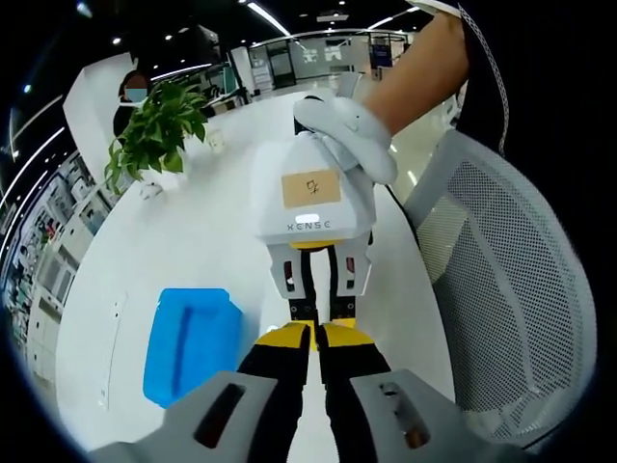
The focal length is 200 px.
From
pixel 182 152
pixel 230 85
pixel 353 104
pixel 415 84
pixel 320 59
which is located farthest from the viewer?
pixel 320 59

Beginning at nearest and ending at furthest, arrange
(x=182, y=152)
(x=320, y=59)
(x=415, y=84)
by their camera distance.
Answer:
1. (x=415, y=84)
2. (x=182, y=152)
3. (x=320, y=59)

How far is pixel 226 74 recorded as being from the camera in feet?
3.735

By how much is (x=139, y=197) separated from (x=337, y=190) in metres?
0.906

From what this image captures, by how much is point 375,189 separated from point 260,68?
593.5 centimetres

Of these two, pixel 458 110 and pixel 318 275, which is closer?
pixel 318 275

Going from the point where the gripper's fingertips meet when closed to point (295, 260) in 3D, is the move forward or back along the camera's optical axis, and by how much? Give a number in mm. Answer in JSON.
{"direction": "forward", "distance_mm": 46}

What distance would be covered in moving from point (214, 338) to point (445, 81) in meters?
0.423

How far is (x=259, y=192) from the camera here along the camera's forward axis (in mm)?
91

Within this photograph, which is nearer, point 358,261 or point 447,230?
point 358,261

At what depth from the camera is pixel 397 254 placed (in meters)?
0.270

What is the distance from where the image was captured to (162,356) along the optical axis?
180 mm

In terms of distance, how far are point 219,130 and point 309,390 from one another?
30.72 inches

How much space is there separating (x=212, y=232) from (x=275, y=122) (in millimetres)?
653

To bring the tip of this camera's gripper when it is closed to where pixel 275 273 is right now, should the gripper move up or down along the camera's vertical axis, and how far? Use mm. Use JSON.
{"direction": "up", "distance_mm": 25}

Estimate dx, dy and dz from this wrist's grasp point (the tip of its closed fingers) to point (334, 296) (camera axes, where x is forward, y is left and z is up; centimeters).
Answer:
(4.9, -1.5, 0.5)

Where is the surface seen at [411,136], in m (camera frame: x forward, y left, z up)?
(2.096, -1.215, 1.182)

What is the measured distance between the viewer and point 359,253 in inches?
6.08

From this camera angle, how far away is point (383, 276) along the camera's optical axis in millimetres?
253

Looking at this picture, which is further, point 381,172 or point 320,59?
point 320,59

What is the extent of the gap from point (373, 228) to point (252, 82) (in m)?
6.071

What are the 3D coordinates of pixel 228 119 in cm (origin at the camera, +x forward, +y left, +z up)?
(111.8, 55.9, 75.3)

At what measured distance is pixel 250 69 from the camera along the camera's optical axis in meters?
4.039

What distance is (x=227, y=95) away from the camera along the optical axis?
48.96 inches

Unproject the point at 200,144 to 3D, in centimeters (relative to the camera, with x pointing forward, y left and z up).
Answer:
(83.7, 56.0, 44.1)

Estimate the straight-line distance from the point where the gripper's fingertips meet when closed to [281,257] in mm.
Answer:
66

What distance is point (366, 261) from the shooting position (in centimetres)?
15.6
